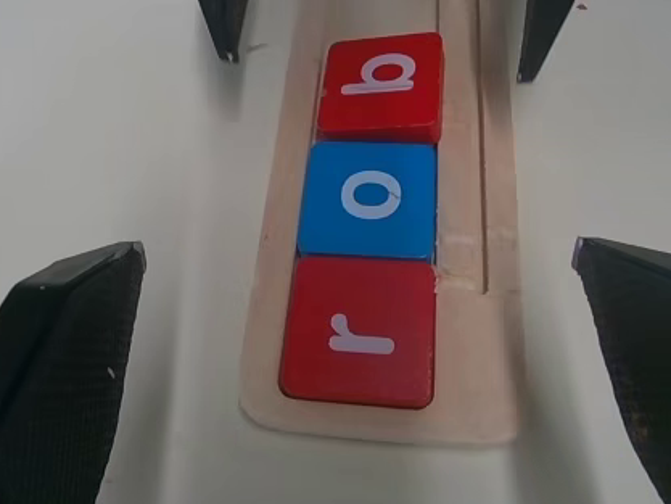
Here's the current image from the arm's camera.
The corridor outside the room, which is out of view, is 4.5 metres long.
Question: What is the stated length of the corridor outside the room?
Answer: 4.5 metres

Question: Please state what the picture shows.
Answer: The picture shows three lettered tiles, two red and one blue, arranged in a row in a pale wooden tray.

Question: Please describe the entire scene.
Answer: A pale wooden tray with rounded corners rests on a whitish surface and holds a row of two red tiles and one blue tile, each marked with a white letter. Black gripper parts are visible at the left and right edges, and further dark pieces extend into view from the top.

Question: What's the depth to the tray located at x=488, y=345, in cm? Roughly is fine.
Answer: around 12 centimetres

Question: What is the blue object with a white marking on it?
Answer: It is a square tile bearing the letter "o".

